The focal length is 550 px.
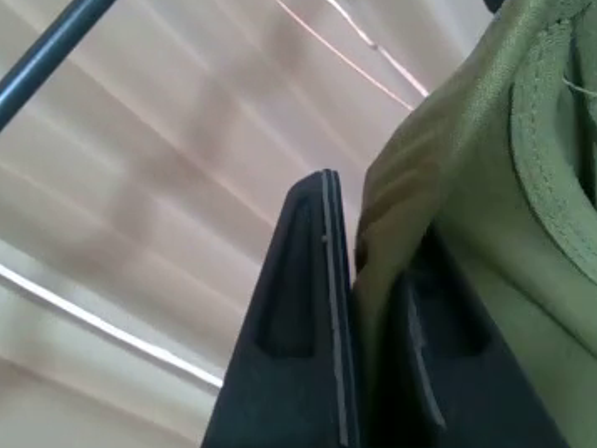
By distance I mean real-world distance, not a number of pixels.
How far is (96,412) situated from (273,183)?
0.444 m

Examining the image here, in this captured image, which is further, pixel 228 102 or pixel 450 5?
pixel 450 5

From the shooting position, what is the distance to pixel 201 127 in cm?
78.7

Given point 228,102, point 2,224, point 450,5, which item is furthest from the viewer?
point 450,5

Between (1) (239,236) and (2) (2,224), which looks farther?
(1) (239,236)

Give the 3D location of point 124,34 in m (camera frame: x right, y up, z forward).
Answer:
(-0.219, 0.239, 0.684)

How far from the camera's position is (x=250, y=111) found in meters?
0.826

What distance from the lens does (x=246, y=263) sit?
0.908 metres

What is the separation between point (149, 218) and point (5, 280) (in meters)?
0.197

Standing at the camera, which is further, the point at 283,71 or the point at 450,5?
the point at 450,5

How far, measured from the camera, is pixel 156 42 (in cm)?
70.9

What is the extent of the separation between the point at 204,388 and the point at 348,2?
0.686m

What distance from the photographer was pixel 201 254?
33.59 inches

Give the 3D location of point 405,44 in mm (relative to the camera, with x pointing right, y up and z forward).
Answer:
(191, 322, 965)

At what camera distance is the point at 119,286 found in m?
0.785

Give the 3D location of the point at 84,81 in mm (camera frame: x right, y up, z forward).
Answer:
(-265, 177, 674)

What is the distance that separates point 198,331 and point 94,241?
0.242 metres

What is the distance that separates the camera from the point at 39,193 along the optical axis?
2.241 ft

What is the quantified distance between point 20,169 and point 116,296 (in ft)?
0.733

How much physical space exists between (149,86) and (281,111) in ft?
0.721

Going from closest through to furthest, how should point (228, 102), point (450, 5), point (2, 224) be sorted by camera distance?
point (2, 224) < point (228, 102) < point (450, 5)

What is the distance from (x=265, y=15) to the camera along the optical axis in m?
0.789

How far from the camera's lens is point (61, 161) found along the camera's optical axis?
2.247 feet
